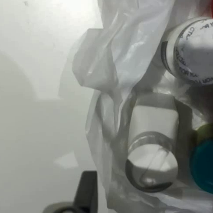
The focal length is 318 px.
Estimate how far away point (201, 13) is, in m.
0.26
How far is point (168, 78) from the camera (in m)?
0.28
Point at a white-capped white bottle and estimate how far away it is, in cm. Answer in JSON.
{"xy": [152, 163], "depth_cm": 20.6}
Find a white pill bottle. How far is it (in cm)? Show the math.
Location: (207, 53)
Edges: (201, 17), (201, 84)
Size in pixels = 84 - 17 = 67 px
True size ~ 4.1 cm
Distance from the camera = focal length * true size / size in pixels = 318 * 4.1 / 67 = 19.5 cm
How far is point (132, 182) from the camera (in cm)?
21.2
